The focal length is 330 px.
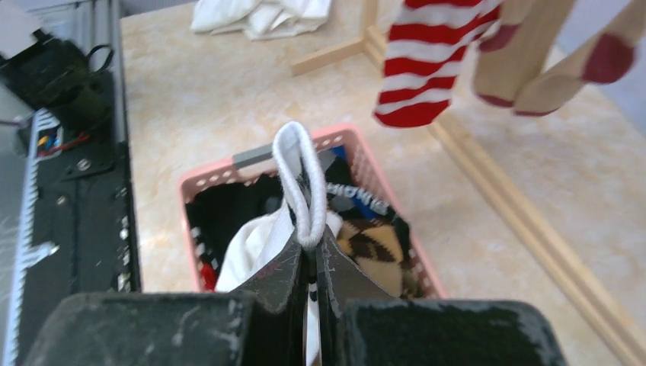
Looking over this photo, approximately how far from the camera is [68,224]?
41.0 cm

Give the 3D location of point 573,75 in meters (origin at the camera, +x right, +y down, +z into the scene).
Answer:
(0.232, -0.102, 0.302)

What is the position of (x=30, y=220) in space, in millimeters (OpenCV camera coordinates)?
(-371, 45, 413)

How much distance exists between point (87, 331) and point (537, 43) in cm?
36.9

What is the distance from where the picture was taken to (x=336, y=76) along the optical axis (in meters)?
0.529

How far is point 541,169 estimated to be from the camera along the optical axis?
44.5cm

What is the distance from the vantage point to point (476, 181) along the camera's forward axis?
42.8cm

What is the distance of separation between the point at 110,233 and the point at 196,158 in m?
0.143

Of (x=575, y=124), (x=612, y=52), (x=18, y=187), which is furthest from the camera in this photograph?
(x=575, y=124)

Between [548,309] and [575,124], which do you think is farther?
[575,124]

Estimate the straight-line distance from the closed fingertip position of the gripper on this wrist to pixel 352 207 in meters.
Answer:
0.221

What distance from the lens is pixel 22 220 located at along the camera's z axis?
413 mm

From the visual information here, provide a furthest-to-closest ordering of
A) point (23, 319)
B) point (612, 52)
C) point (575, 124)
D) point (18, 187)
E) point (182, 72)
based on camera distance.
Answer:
point (182, 72) > point (575, 124) > point (18, 187) > point (23, 319) > point (612, 52)

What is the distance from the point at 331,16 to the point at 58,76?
0.431 metres

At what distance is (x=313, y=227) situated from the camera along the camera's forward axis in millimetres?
122

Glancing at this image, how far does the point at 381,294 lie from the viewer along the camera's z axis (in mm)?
78

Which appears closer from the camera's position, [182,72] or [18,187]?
[18,187]

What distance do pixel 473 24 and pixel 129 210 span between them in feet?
1.439

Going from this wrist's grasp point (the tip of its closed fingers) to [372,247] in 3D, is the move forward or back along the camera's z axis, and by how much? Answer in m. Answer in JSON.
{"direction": "forward", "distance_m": 0.133}

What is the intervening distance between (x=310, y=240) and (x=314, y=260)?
1.3cm

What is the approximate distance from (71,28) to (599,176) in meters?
0.883

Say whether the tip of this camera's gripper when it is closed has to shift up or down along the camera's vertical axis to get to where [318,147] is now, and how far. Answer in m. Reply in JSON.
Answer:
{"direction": "up", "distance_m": 0.065}

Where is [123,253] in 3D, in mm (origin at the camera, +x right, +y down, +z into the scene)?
(-243, 83, 397)

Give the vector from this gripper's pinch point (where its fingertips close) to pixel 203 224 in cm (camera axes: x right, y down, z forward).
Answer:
(-11.8, 2.0, 18.8)

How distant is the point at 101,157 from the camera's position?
1.486 ft

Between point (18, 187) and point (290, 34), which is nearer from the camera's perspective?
point (18, 187)

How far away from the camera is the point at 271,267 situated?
0.093m
